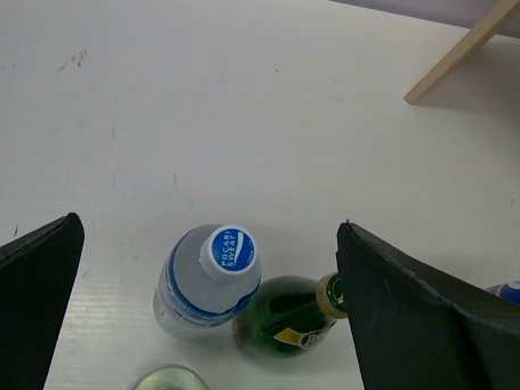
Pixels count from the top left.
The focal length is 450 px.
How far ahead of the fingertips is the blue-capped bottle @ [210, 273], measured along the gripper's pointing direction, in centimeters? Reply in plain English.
The remaining forward travel before the fingers are even with the blue-capped bottle @ [210, 273] is 3.8 centimetres.
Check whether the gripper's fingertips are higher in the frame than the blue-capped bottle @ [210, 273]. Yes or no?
Yes.
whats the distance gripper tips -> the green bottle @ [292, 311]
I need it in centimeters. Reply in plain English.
From the end effector fingertips to the green bottle @ [292, 311] it is 19.9 centimetres.
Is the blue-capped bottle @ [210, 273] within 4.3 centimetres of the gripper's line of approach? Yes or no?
No.
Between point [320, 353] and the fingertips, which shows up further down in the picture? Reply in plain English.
Point [320, 353] is further down in the picture.
